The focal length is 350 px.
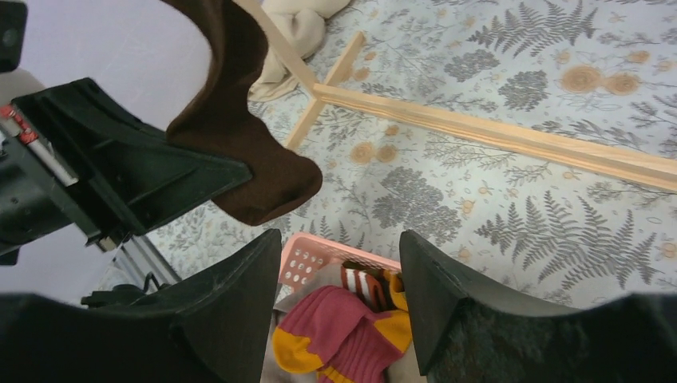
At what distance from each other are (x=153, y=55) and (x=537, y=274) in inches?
28.54

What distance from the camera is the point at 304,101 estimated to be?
0.637m

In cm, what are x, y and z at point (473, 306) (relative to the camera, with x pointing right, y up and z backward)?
(2.7, -2.2, -7.0)

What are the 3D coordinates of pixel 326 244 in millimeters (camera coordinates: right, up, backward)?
(-17, -55, -387)

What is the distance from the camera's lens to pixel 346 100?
54.3 centimetres

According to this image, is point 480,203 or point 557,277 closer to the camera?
point 557,277

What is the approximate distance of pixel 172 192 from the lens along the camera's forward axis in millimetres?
234

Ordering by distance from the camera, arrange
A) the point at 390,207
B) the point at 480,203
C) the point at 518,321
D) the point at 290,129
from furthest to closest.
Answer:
the point at 290,129
the point at 390,207
the point at 480,203
the point at 518,321

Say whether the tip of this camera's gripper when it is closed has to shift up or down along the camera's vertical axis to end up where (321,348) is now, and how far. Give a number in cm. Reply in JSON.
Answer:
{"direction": "down", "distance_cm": 13.8}

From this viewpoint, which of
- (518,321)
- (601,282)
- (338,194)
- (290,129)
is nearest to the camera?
(518,321)

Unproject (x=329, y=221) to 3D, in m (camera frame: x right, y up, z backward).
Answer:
(-0.018, -0.038, -0.502)

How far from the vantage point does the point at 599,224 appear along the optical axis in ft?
1.120

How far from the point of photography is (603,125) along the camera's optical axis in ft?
1.234

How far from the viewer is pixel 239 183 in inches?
9.48

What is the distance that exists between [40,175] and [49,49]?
0.516m

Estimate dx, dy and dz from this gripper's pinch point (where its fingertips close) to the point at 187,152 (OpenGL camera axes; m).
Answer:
(-0.100, 0.047, -0.075)

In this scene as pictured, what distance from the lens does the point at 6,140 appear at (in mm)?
183

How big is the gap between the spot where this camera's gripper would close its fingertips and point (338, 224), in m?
0.344

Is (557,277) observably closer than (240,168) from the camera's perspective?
No

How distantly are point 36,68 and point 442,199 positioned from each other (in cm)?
65.5

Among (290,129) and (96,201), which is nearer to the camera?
(96,201)

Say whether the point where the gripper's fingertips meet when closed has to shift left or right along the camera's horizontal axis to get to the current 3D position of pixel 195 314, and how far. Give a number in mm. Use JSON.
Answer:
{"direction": "left", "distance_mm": 26}

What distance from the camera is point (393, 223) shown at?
452mm

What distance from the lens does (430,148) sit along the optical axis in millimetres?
468

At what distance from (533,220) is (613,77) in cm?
19.3

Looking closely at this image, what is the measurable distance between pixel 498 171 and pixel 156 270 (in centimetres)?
60.9

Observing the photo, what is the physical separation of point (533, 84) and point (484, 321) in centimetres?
46.3
